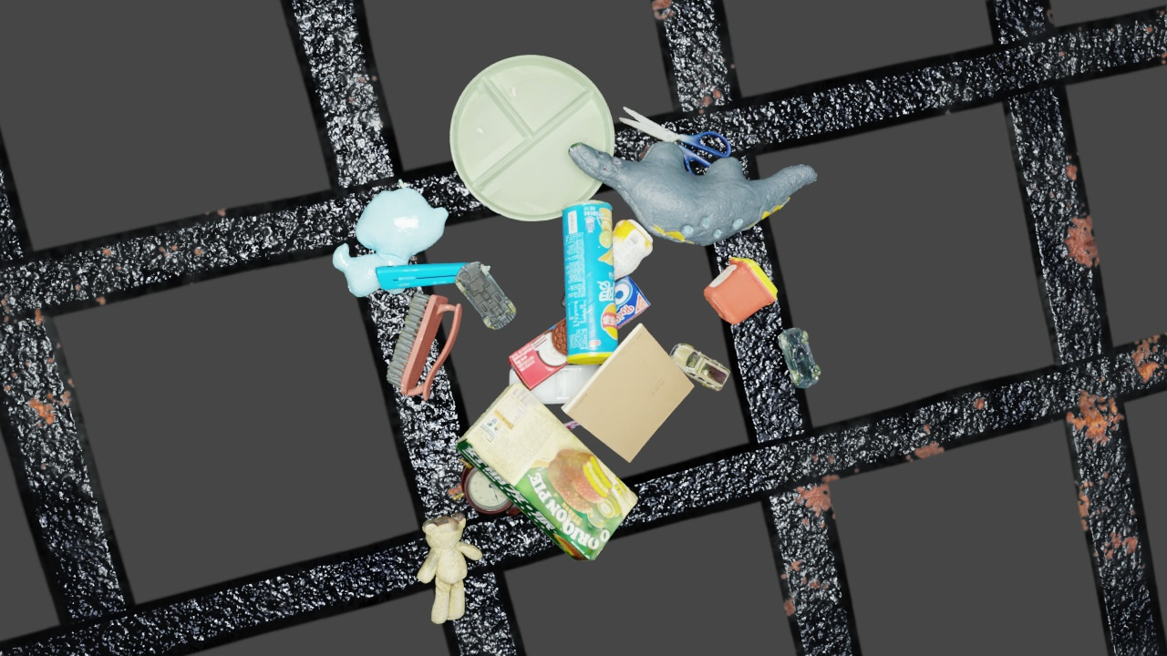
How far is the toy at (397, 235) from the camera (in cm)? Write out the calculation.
Edge pixels: (349, 290), (442, 207)
Real size across the view ≈ 17.1 cm
Apparent size = sqrt((442 - 349)^2 + (290 - 207)^2) = 125 px
Focal length ≈ 840 px
Depth = focal length * real size / apparent size = 840 * 17.1 / 125 = 114.9 cm
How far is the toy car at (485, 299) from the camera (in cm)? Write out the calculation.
Edge pixels: (464, 264), (509, 324)
Real size across the view ≈ 10.4 cm
Apparent size = sqrt((509 - 464)^2 + (324 - 264)^2) = 75 px
Depth = focal length * real size / apparent size = 840 * 10.4 / 75 = 116.5 cm
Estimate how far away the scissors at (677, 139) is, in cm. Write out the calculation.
Edge pixels: (619, 120), (732, 152)
Real size across the view ≈ 16.9 cm
Apparent size = sqrt((732 - 619)^2 + (152 - 120)^2) = 117 px
Depth = focal length * real size / apparent size = 840 * 16.9 / 117 = 121.3 cm
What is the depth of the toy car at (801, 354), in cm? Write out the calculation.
Edge pixels: (788, 328), (809, 388)
Real size across the view ≈ 9.3 cm
Apparent size = sqrt((809 - 788)^2 + (388 - 328)^2) = 64 px
Depth = focal length * real size / apparent size = 840 * 9.3 / 64 = 122.1 cm
